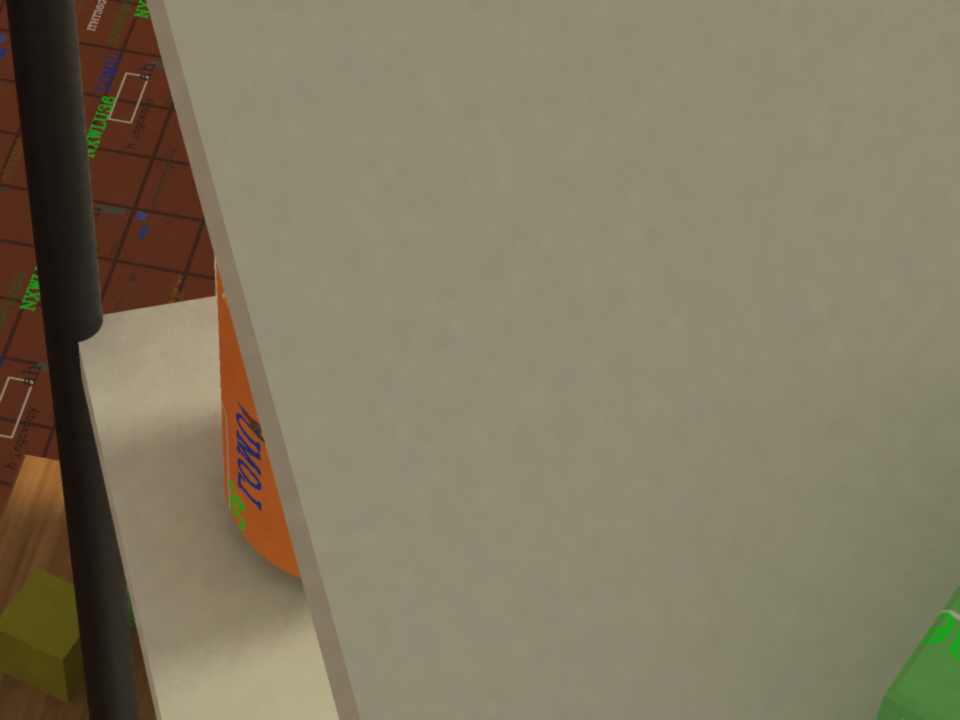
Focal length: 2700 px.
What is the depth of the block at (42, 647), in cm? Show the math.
Actual size ≈ 4.3 cm
Edges: (42, 570), (42, 690)
Size in pixels = 690 - 570 = 120 px
Depth = focal length * actual size / size in pixels = 2700 * 4.3 / 120 = 96.8 cm
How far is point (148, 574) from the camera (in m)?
0.655
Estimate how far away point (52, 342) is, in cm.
70.2
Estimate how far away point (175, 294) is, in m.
2.097
